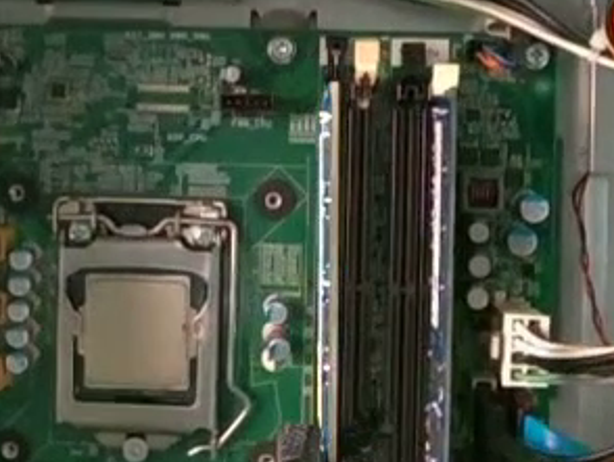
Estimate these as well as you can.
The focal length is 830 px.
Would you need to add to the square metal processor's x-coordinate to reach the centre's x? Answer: Yes.
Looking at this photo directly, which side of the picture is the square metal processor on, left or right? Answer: Left.
